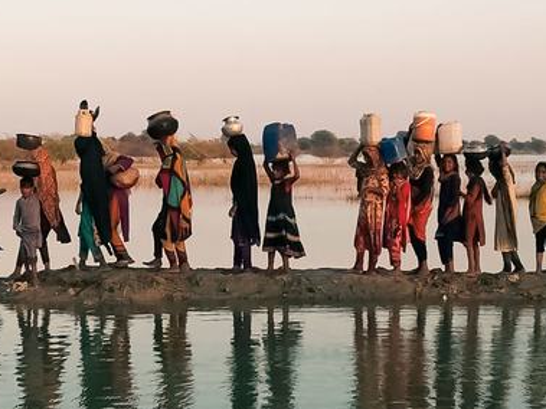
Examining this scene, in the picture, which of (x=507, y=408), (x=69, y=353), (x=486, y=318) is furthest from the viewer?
(x=486, y=318)

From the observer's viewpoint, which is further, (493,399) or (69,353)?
(69,353)

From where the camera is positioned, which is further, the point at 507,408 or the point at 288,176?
the point at 288,176

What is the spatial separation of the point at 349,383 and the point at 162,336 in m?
3.35

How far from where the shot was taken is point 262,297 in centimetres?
1623

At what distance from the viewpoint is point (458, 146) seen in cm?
1713

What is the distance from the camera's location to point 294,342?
42.7 feet

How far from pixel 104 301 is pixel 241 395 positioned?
6262 millimetres

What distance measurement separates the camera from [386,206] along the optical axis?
1693cm

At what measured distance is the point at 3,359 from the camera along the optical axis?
1187cm

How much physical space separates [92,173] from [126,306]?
1.82 metres

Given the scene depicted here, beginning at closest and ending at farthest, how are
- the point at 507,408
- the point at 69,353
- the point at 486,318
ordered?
the point at 507,408, the point at 69,353, the point at 486,318

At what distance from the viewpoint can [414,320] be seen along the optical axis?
14.7 metres

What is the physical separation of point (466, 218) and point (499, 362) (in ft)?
16.8

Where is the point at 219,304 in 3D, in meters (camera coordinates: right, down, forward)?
(-0.66, 1.24, 15.90)

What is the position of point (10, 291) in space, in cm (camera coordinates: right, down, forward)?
(-340, 113, 1653)

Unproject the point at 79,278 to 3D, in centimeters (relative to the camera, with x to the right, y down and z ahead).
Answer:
(-251, 96, 1659)

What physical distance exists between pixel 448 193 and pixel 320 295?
218cm

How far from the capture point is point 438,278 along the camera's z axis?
16610 mm

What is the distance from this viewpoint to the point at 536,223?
17.4 meters

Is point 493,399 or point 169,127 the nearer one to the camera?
point 493,399

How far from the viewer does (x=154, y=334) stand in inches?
535

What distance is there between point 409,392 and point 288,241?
21.6ft
